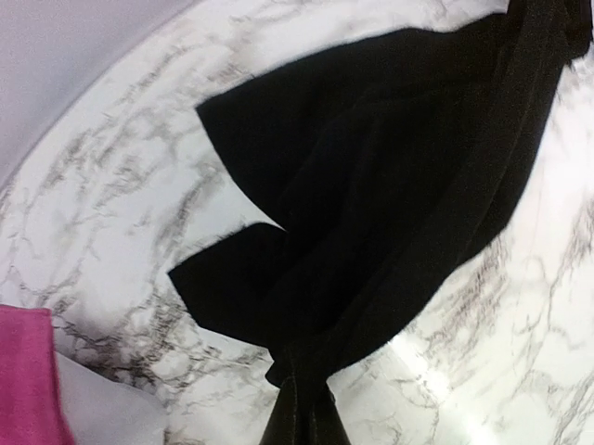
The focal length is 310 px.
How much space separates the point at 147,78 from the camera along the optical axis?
29.4cm

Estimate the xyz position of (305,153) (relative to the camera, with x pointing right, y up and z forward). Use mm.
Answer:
(2, 62, 251)

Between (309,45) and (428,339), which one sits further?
(309,45)

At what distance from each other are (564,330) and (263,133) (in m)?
0.32

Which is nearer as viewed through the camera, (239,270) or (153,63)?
(239,270)

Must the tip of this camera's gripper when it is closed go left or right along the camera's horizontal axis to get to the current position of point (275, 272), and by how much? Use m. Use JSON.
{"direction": "left", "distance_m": 0.022}

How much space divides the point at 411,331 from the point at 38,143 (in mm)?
476

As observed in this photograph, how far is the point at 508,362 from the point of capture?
20.4 centimetres

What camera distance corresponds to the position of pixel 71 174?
0.918 ft

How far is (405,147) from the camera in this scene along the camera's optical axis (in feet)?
0.79

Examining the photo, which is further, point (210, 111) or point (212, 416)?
point (210, 111)

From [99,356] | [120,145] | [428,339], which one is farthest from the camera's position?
[120,145]

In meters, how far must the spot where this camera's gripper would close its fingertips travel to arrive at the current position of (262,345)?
0.14

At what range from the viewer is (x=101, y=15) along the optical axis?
258mm

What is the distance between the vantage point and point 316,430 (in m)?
0.06

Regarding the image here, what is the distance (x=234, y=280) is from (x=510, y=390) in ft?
0.82

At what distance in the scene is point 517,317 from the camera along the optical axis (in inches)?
8.29

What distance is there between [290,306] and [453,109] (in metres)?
0.22

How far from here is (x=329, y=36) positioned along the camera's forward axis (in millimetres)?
280

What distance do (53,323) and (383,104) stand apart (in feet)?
1.29

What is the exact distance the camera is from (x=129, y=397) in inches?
7.61

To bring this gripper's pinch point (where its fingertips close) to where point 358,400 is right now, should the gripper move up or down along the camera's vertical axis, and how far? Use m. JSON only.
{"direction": "down", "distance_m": 0.078}

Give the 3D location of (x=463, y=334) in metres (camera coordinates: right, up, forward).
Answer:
(0.126, -0.083, 0.214)

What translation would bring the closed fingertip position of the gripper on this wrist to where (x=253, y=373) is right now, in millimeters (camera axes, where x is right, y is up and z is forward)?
(-39, -59, 131)

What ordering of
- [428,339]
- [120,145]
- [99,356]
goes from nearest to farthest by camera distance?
[428,339] < [99,356] < [120,145]

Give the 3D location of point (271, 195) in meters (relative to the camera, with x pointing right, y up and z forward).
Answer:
(-0.025, 0.027, 0.247)

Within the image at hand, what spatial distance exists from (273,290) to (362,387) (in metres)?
0.10
